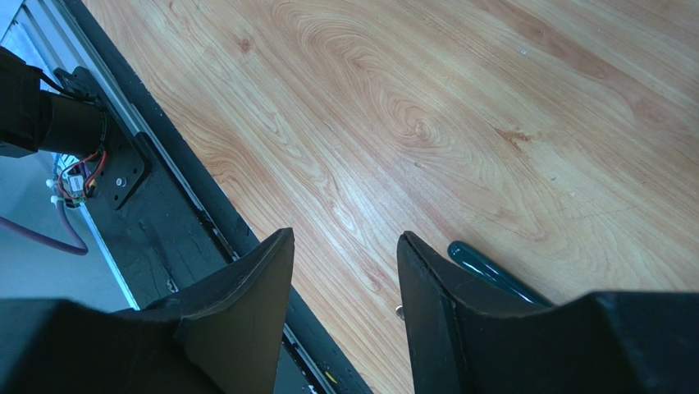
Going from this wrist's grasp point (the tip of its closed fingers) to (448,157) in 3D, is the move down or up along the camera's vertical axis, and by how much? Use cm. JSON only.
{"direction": "up", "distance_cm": 4.5}

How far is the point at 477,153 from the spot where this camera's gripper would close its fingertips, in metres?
0.145

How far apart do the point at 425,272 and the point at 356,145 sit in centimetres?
20.3

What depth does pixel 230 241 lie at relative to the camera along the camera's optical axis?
35.7 centimetres

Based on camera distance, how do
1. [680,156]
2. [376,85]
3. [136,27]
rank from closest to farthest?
1. [680,156]
2. [376,85]
3. [136,27]

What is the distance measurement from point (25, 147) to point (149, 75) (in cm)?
14.0

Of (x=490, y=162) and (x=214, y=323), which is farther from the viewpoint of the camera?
(x=490, y=162)

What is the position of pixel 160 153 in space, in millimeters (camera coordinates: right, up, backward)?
(-208, 46, -395)

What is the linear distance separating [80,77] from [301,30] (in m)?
0.317

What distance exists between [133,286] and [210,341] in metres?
0.378

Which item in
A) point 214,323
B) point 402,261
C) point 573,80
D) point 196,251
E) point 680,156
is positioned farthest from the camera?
point 196,251

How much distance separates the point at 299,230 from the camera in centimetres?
30.4

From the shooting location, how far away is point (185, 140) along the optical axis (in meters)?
0.369

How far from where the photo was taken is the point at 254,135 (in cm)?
33.3

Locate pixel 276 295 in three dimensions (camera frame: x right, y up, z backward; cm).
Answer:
(-2.2, -3.2, -11.2)

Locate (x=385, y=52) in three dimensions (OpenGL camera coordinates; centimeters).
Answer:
(3.2, 11.5, -28.5)

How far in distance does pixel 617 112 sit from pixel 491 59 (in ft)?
0.281

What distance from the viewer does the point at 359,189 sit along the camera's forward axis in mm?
284

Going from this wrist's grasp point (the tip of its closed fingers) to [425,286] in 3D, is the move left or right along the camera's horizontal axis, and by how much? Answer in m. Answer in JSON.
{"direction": "right", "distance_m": 0.021}

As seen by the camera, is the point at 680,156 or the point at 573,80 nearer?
the point at 680,156

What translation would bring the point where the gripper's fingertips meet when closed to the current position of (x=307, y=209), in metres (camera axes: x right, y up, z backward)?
(-0.032, 0.005, -0.153)

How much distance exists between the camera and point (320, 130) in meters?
0.304

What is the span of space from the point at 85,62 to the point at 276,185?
13.78 inches

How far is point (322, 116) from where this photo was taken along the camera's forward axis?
30.5 centimetres

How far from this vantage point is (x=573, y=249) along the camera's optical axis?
221 mm

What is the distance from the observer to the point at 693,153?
0.659ft

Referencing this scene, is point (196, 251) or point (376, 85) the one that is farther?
point (196, 251)
